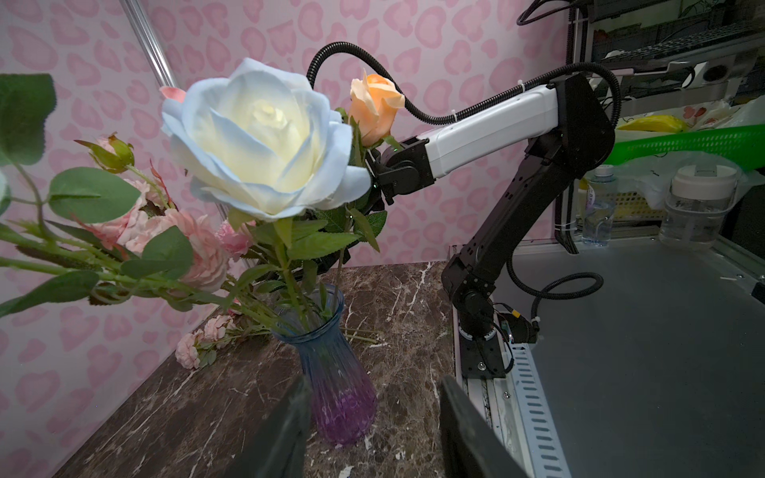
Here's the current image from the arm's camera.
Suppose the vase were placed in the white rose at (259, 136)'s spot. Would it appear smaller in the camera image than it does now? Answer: No.
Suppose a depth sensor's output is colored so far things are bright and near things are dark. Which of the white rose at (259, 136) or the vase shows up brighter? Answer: The vase.
